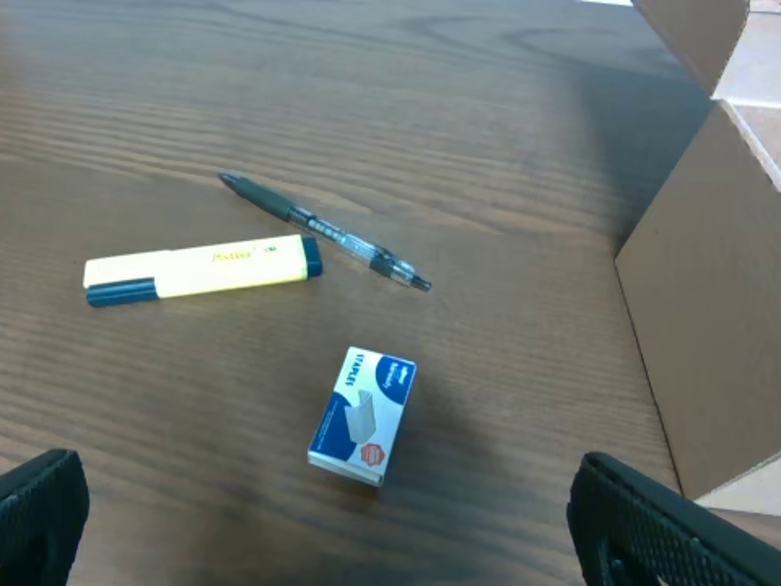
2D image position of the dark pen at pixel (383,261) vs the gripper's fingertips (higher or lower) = higher
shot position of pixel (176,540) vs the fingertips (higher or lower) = lower
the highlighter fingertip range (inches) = 7
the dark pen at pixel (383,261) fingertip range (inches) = 8
